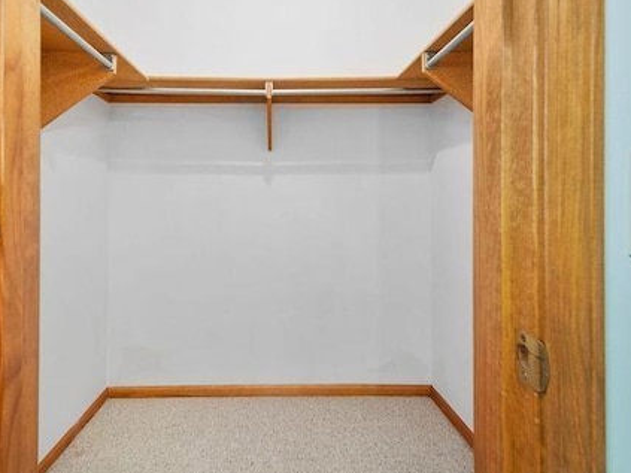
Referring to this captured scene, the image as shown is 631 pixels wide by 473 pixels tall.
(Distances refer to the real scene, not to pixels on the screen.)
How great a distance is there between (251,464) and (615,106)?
6.17 feet

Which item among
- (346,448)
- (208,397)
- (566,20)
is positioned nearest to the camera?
(566,20)

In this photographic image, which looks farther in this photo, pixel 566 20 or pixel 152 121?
pixel 152 121

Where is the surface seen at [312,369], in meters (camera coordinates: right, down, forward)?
(-0.03, 0.75, 2.50)

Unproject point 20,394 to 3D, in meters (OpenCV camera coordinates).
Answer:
(-0.35, 0.19, 0.49)

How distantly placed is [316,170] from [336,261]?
54 centimetres

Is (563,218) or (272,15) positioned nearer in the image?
(563,218)

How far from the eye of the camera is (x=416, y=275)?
2.51 meters

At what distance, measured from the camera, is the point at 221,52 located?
2256 mm

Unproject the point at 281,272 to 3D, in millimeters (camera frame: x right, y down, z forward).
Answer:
(-212, 199, 2458)

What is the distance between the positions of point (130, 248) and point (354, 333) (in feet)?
4.54

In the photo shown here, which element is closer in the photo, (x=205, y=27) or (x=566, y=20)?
(x=566, y=20)

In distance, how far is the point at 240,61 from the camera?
7.45 feet

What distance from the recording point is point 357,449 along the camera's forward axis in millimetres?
1998

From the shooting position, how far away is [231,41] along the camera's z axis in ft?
7.40

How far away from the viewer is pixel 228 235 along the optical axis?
2408 millimetres

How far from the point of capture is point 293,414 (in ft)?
7.45

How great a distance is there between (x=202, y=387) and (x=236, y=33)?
2.03 metres

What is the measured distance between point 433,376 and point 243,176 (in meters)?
1.57

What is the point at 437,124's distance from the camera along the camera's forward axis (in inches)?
91.4

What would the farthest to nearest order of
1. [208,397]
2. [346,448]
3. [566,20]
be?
[208,397], [346,448], [566,20]

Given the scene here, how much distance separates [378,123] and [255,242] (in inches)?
39.1

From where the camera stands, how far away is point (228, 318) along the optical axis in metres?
2.45
